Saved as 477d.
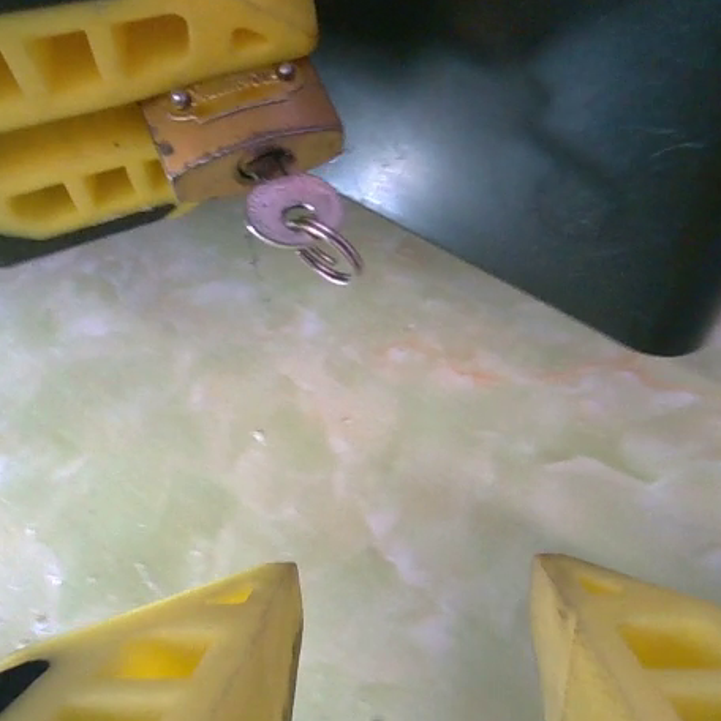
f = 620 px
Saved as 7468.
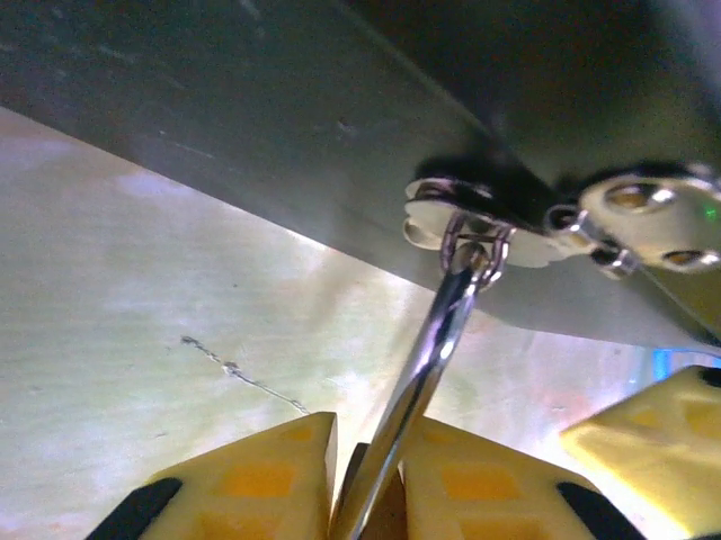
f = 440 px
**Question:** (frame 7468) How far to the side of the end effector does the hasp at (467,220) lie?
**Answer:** 1.4cm to the right

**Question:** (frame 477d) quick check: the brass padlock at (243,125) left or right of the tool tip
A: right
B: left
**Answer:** B

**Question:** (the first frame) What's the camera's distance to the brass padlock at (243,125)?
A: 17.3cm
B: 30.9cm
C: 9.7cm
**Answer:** C

